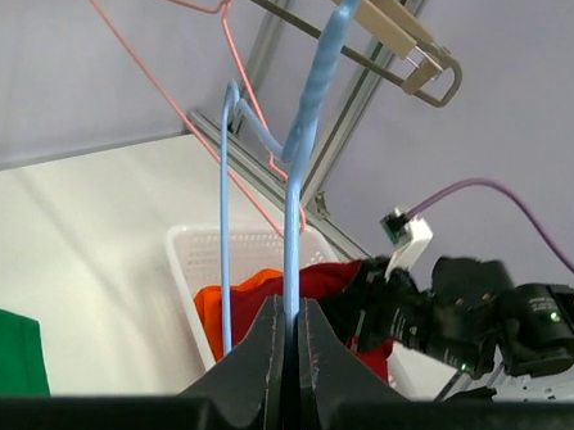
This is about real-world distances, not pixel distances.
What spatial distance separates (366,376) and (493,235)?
83.5cm

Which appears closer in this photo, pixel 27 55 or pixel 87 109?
pixel 27 55

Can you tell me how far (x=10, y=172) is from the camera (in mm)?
803

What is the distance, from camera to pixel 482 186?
83.5 cm

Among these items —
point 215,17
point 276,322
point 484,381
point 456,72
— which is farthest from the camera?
point 215,17

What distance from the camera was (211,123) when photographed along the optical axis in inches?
42.37

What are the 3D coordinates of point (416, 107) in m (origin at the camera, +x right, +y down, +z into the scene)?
(0.221, -0.183, 0.858)

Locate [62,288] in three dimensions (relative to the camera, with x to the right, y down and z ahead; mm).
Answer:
(-304, 100, 679)

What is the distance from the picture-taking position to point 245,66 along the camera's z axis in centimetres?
110.0

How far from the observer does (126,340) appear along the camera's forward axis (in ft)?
2.146

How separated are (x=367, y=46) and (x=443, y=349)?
51.1 cm

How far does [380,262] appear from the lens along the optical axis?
0.514m

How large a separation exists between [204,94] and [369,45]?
0.413m

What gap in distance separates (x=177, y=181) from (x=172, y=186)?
0.023 metres

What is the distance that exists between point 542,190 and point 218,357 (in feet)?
1.812

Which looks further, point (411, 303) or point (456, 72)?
point (456, 72)

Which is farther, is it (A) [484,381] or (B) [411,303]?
(A) [484,381]

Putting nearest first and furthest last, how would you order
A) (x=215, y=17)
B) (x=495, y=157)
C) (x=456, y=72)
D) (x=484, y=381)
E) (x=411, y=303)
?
(x=411, y=303)
(x=484, y=381)
(x=456, y=72)
(x=495, y=157)
(x=215, y=17)

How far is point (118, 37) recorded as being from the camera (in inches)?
31.15

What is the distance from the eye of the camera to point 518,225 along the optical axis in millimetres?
815

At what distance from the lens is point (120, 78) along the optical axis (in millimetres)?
885

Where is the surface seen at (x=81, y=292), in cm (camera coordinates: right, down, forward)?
(-28.1, 10.6, 68.5)

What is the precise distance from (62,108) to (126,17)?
0.596 feet
